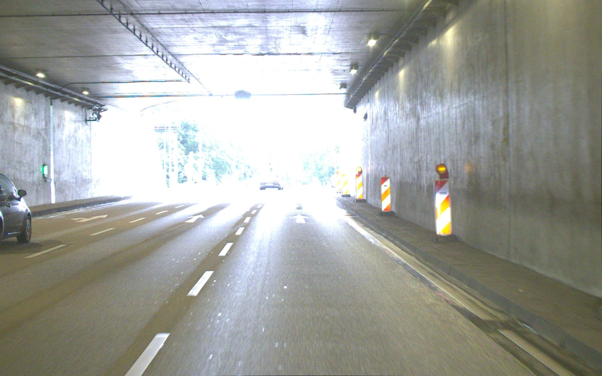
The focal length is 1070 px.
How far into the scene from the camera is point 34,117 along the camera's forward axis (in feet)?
126

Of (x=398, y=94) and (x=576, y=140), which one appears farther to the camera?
(x=398, y=94)

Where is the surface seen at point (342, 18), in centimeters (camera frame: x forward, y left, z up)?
(2686, -109, 411)

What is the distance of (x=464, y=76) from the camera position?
2040cm

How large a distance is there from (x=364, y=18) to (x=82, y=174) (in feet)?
75.3

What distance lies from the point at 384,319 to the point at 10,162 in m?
26.7

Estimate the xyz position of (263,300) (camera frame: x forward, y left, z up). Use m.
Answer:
(12.08, 0.40, -1.30)

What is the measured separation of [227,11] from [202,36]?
16.9 ft

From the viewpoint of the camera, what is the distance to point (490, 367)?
8100mm

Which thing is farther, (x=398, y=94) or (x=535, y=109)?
(x=398, y=94)

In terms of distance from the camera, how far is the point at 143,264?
1664cm

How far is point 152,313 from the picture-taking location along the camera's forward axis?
11.2 metres

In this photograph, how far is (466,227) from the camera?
2041cm

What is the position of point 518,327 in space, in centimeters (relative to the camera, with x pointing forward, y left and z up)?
(994, -203, -132)

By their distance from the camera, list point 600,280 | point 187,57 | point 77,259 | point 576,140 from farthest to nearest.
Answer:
point 187,57 > point 77,259 > point 576,140 > point 600,280

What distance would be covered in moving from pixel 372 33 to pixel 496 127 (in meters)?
13.3

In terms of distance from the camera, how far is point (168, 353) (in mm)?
8815

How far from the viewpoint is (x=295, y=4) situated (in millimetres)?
24270

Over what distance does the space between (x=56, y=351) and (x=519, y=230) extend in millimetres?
8618

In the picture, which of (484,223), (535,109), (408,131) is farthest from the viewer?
(408,131)

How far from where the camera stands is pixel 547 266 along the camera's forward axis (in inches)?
541

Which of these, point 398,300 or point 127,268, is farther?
point 127,268

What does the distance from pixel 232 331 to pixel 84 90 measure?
39.3m
